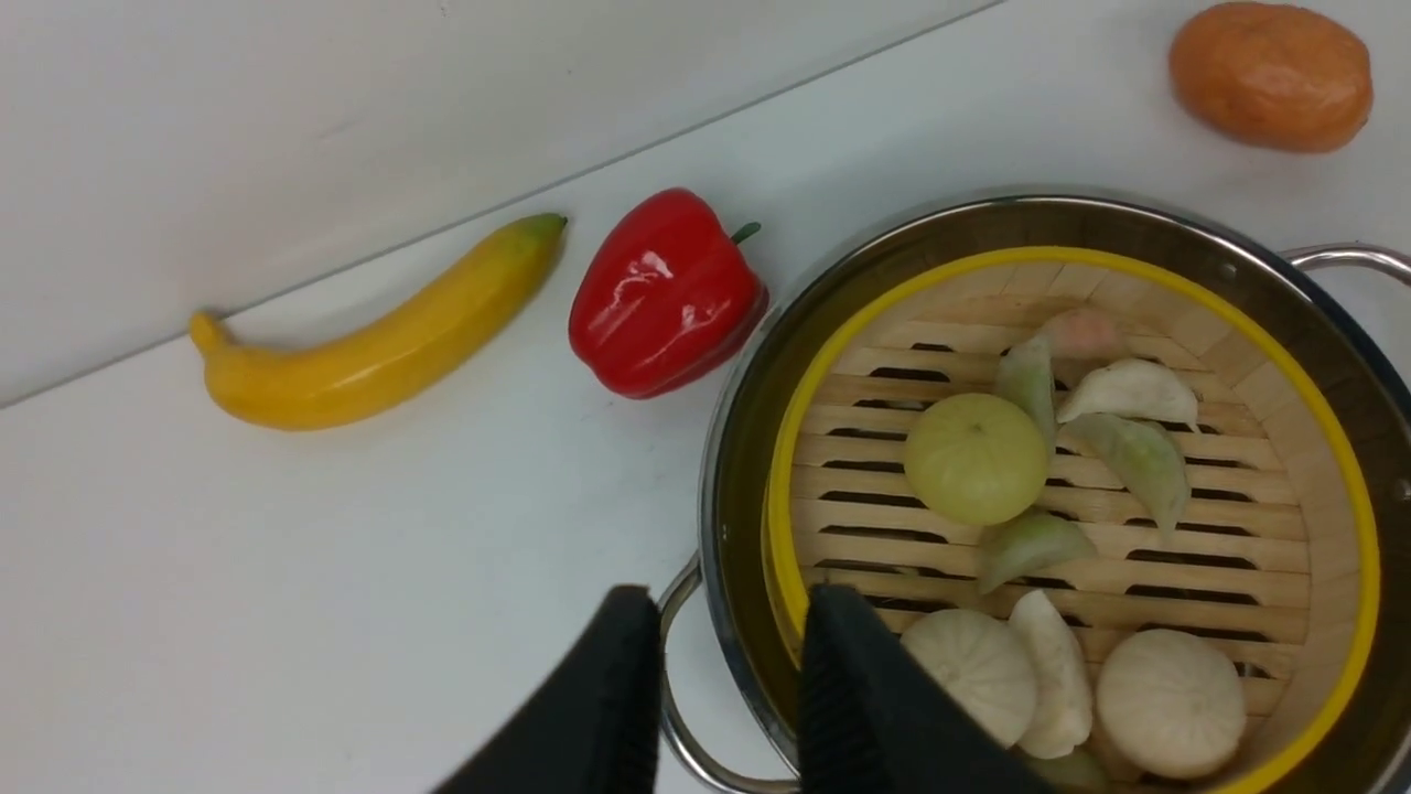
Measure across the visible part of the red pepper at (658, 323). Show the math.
Real size ≈ 8.9 cm
Endpoints: (623, 395), (714, 213)
Size in the image = √((714 - 623)² + (395 - 213)²) = 203 px
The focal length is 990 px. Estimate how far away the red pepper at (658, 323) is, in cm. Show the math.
Distance from the camera = focal length · real size / size in the image = 990 · 8.9 / 203 = 43.4 cm
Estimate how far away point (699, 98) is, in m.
0.510
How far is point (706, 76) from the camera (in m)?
0.498
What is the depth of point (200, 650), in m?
0.446
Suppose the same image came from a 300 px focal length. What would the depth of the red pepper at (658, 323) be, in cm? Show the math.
Distance from the camera = focal length · real size / size in the image = 300 · 8.9 / 203 = 13.2 cm
